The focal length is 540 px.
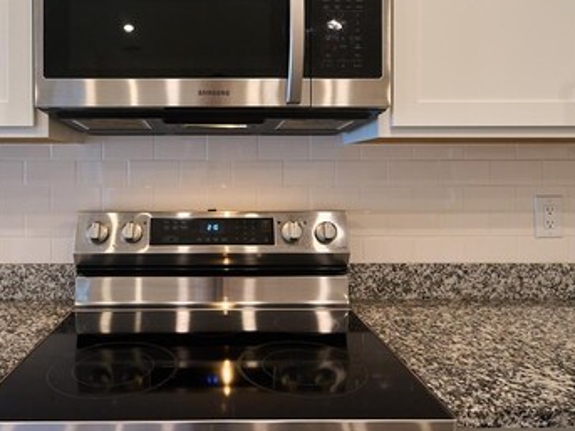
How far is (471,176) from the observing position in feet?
5.42

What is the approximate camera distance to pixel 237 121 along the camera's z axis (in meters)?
1.35

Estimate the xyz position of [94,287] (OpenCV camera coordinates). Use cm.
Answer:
(-50, 19, 135)

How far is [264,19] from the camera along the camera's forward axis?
3.82 feet

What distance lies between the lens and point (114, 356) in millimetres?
1146

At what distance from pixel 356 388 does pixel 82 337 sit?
65cm

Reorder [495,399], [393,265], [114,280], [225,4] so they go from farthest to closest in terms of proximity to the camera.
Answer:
[393,265] > [114,280] > [225,4] > [495,399]

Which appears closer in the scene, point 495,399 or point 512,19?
point 495,399

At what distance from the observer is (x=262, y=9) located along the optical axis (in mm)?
1161

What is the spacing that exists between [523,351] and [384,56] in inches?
26.8

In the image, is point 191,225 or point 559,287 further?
point 559,287

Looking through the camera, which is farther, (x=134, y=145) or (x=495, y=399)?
(x=134, y=145)

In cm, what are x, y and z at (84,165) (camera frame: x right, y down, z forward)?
(-59, -15, 148)

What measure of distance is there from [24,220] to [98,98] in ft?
1.82

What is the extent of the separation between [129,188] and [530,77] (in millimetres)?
1055

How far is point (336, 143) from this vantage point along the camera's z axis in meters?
1.58

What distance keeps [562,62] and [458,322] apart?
0.65 meters

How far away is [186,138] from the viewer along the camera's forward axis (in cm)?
152

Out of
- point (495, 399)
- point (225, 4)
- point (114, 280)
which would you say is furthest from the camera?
point (114, 280)

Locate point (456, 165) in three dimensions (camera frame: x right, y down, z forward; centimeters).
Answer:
(48, -15, 164)

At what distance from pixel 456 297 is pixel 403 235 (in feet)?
0.75

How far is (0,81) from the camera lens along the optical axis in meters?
1.13

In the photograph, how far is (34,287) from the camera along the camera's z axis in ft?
4.82
